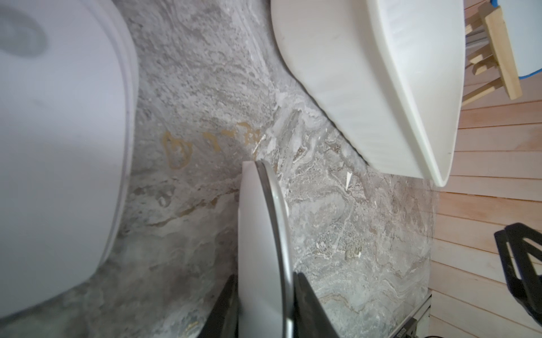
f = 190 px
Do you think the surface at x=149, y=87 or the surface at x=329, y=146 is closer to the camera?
the surface at x=149, y=87
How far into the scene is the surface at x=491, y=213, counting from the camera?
approximately 51.7 cm
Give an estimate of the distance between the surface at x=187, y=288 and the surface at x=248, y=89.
approximately 10.8 cm
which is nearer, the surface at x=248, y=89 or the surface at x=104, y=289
the surface at x=104, y=289
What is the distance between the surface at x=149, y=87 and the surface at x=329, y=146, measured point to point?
approximately 14.1 cm
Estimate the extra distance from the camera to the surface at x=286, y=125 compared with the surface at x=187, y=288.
approximately 3.8 cm
